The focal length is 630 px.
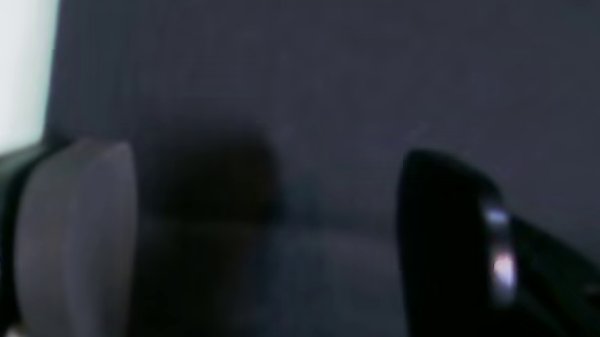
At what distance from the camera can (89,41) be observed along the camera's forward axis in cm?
12.9

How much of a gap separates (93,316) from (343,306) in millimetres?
84

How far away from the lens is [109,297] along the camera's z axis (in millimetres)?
99

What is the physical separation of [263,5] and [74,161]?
0.210 feet

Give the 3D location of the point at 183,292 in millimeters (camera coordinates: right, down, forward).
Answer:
(-28, 30, 147)

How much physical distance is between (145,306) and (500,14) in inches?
4.29

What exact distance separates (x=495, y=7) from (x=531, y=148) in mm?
38

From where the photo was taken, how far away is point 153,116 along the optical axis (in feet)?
0.446

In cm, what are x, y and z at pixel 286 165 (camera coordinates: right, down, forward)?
(-0.4, 0.0, 14.8)

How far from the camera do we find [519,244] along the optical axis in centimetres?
8.5

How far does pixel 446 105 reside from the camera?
15.9 centimetres

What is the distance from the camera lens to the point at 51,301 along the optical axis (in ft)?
0.258

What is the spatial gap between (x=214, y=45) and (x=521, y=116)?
0.081m

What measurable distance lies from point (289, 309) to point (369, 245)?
1.02 inches

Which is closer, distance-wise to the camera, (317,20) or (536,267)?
(536,267)

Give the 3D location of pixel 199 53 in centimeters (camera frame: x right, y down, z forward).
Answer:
(-2.2, -2.4, 13.7)

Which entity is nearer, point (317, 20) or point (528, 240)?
point (528, 240)

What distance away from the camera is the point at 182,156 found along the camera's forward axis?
0.140 meters

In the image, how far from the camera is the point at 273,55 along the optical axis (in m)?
0.142

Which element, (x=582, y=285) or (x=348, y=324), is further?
(x=348, y=324)

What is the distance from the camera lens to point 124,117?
0.134 m
